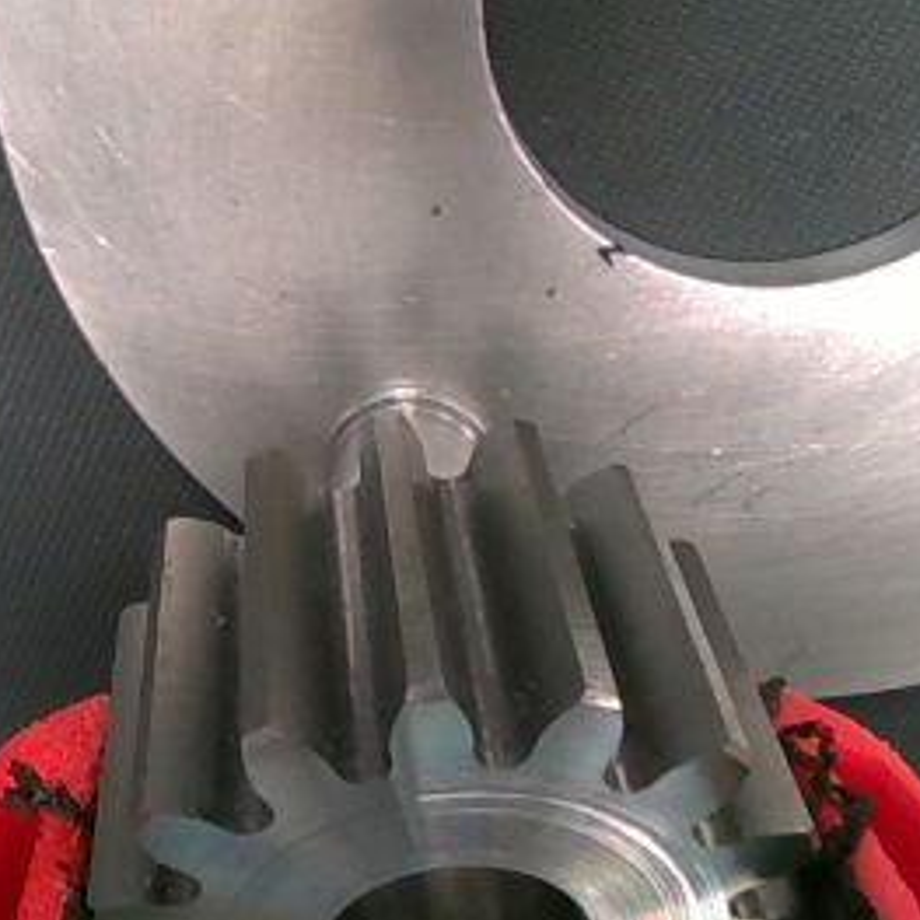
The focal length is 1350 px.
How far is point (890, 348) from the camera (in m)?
0.119
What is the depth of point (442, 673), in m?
0.072
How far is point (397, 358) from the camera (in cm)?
12.3
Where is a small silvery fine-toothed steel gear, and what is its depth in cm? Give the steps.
Position in the image: (449, 830)
Edges: (109, 732), (807, 810)
Size in the image = √((807 - 109)² + (810 - 732)²) = 702 px
Actual size ≈ 4.2 cm
Distance from the camera = focal length · actual size / size in the image = 1350 · 4.2 / 702 = 8.1 cm
